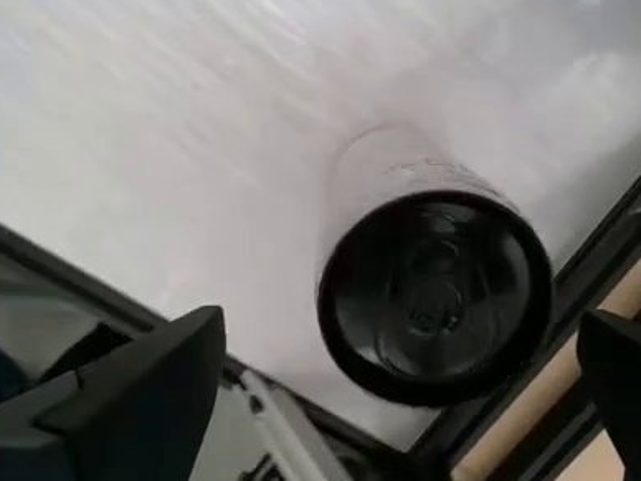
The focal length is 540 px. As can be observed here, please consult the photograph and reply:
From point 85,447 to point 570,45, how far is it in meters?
0.310

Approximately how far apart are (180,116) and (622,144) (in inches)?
10.18

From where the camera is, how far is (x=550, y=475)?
30.0 centimetres

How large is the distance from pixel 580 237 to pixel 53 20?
0.330m

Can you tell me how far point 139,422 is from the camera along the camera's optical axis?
2.96 inches

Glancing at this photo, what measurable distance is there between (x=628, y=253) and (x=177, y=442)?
0.946 ft

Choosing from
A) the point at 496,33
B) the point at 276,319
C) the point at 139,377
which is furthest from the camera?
the point at 276,319

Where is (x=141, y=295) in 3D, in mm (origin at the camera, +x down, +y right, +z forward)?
(34, -112, 347)

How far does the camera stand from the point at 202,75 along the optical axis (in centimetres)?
30.9

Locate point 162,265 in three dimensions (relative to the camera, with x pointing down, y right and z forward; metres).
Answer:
(0.016, -0.098, 0.345)

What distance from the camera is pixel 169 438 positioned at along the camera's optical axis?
84mm

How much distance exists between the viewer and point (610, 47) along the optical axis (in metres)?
0.287

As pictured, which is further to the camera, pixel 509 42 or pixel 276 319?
pixel 276 319

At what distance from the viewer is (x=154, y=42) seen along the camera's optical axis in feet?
1.002

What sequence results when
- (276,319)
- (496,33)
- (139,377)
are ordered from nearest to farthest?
(139,377)
(496,33)
(276,319)

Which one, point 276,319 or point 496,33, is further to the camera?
point 276,319

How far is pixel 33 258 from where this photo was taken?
1.057 feet

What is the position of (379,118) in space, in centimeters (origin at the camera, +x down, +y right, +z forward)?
(-7.1, 3.4, 30.9)

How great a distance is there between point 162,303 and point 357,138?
0.161 m

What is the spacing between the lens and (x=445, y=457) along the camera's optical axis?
1.048ft

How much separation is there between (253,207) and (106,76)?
11.1 cm

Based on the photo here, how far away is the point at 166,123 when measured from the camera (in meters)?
0.320
